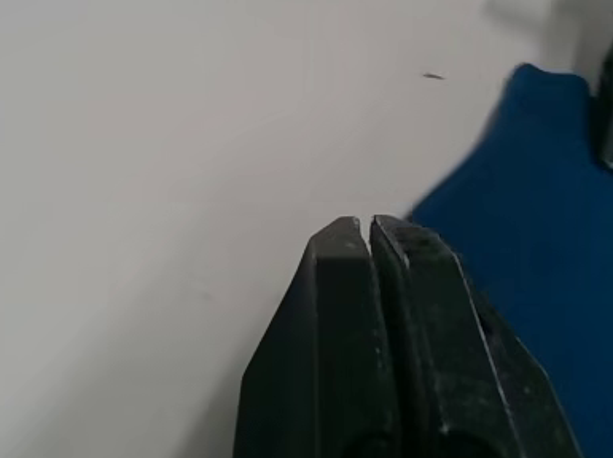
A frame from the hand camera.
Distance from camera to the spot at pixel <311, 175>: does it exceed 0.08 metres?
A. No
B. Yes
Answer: B
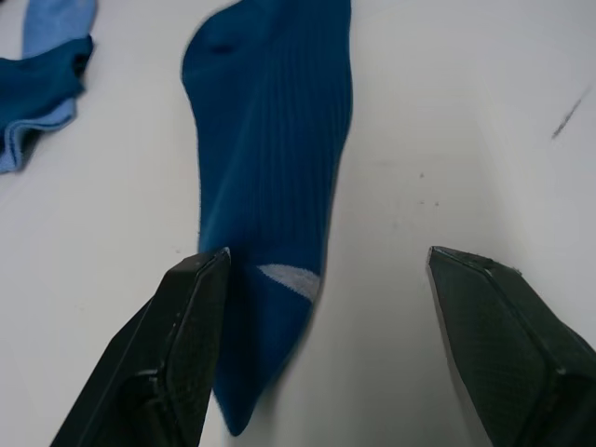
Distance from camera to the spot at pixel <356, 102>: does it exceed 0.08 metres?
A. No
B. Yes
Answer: B
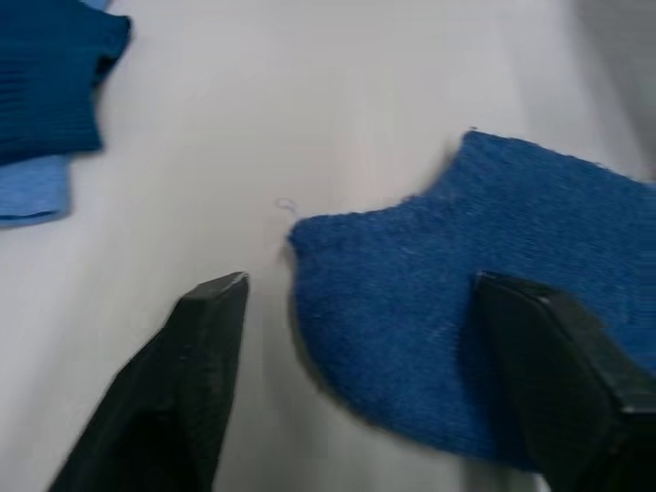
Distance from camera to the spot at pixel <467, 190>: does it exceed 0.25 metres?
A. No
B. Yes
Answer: A
